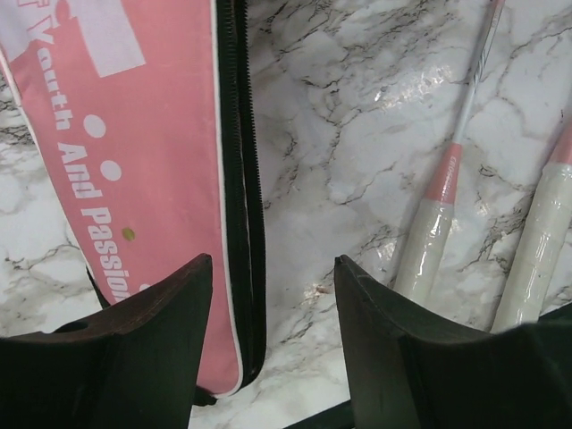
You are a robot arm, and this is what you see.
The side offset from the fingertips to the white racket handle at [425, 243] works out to 4.1 inches right.
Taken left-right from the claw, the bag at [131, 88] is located 2.7 inches left.
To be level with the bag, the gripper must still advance 2.9 inches.
